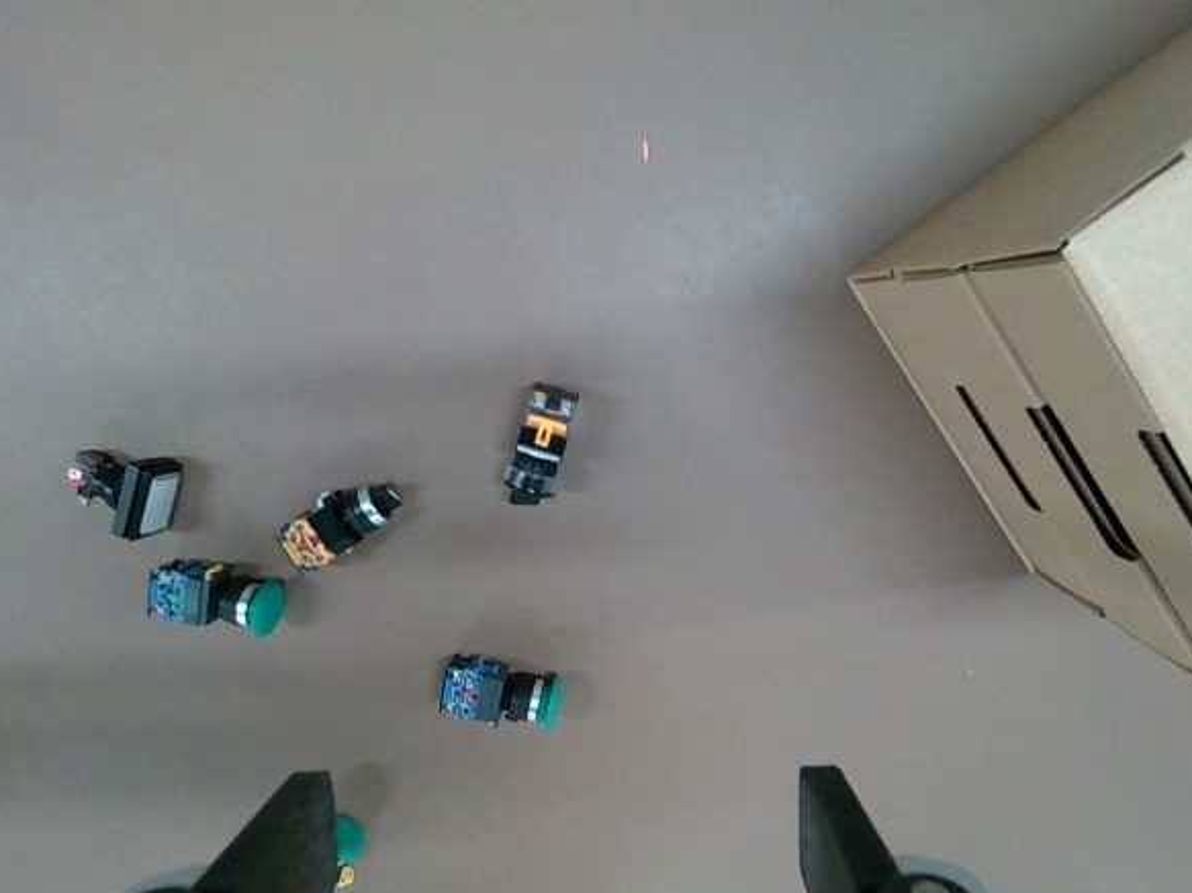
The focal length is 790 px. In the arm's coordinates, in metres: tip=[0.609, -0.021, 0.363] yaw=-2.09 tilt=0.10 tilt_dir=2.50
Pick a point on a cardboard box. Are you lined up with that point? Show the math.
Cardboard box: pixel (1072, 315)
Where the gripper would land: (605, 465)
Offset right in the image ≈ 0.169 m
Offset up in the image ≈ 0.095 m
Image right, in the arm's axes = (cos(yaw), sin(yaw)) = (cos(-2.09), sin(-2.09)) = (-0.496, -0.868)
Image up, in the arm's axes = (-sin(yaw), cos(yaw)) = (0.868, -0.496)
Move = offset right * image right + offset up * image up = 0.169 * (-0.496, -0.868) + 0.095 * (0.868, -0.496) = (-0.001, -0.194) m
Goal = tip + move = (0.609, -0.021) + (-0.001, -0.194) = (0.608, -0.215) m
Distance to move = sqrt((-0.001)^2 + (-0.194)^2) = 0.194 m
Lined up (within 0.02 m)? 0.194 >= 0.02, so no
